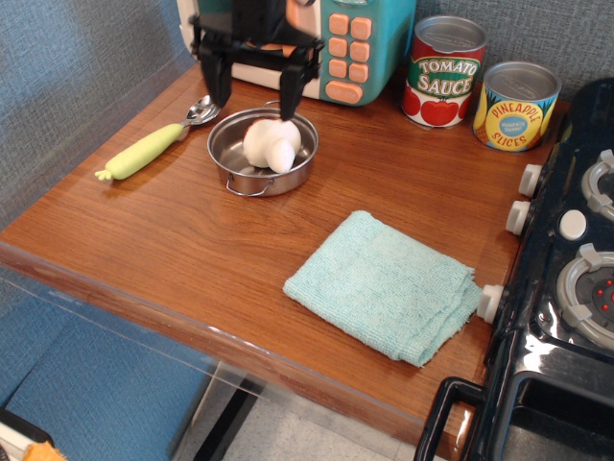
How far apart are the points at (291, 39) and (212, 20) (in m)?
0.064
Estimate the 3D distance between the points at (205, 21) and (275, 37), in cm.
5.6
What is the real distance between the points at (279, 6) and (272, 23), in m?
0.017
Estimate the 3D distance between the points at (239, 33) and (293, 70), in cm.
4.7
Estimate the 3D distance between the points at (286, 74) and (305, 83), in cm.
3.2
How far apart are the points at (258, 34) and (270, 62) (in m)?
0.027
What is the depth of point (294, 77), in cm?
43.2
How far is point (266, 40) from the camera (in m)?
0.421
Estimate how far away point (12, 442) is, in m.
0.249
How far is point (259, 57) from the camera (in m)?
0.439
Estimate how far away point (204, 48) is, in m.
0.437
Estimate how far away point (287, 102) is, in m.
0.449
